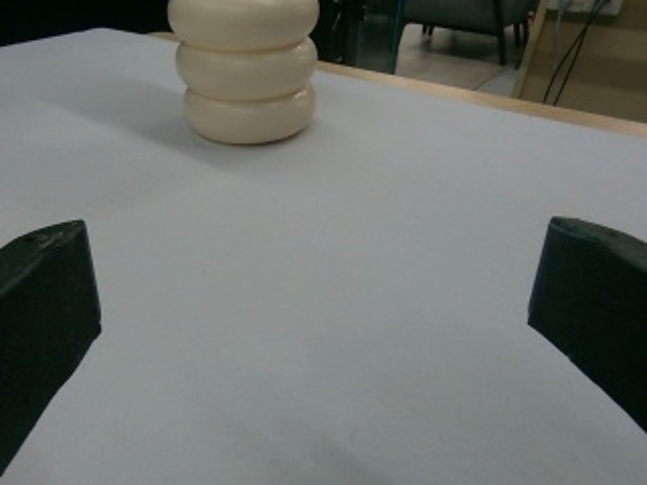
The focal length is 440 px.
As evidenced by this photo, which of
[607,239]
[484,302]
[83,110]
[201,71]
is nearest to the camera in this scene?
[607,239]

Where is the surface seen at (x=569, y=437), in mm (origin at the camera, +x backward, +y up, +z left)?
(-151, -64, -80)

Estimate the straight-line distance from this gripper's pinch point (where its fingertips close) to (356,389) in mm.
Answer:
69

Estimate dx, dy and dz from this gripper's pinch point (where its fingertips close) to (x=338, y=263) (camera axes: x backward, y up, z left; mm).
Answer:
(-105, -4, -9)

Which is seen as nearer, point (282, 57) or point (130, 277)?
point (130, 277)

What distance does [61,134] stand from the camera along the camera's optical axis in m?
0.328

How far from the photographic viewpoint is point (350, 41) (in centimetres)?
159.0

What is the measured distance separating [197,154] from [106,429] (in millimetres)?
208

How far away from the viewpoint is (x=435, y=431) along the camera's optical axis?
150mm

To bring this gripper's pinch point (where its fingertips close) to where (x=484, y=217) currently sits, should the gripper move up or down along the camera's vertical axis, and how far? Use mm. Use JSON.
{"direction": "up", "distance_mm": 21}

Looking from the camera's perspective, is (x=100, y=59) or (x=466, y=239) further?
(x=100, y=59)

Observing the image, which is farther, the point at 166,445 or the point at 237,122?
the point at 237,122

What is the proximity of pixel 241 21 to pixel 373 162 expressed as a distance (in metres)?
0.124

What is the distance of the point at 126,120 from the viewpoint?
0.354 metres

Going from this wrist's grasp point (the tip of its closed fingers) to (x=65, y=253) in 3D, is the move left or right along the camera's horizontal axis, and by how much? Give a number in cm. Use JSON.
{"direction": "left", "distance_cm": 4.3}

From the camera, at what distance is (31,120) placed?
0.347m

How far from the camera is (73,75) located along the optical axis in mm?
445

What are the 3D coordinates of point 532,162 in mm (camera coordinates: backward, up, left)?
(-316, 55, -143)

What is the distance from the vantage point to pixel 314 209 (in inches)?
10.09

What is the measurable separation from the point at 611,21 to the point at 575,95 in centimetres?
19.9

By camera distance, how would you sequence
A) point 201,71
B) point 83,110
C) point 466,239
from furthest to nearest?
point 83,110 → point 201,71 → point 466,239

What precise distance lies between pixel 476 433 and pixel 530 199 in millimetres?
170

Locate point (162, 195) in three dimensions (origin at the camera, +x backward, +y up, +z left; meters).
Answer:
(-0.262, 0.029, 0.099)

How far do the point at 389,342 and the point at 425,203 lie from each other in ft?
0.370

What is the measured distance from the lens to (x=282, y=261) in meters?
0.217

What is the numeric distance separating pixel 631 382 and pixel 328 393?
10.0 centimetres

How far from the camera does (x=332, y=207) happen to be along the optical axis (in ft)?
0.848
